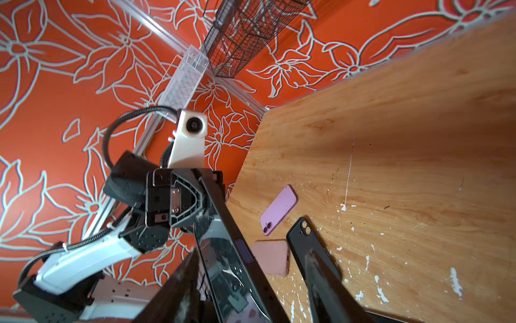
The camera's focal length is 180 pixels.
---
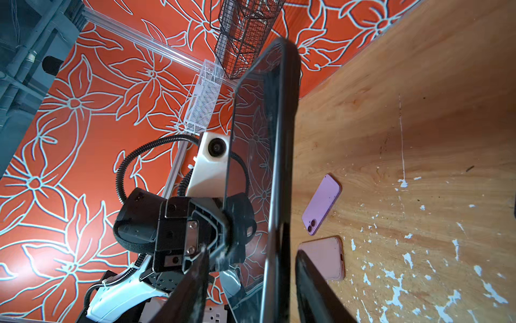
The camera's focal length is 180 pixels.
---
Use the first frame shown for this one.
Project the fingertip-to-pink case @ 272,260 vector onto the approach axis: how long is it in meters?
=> 0.239
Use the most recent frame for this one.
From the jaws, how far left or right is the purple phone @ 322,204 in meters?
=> right: 0.184
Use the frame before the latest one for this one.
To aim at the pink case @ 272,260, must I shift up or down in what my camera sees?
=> down
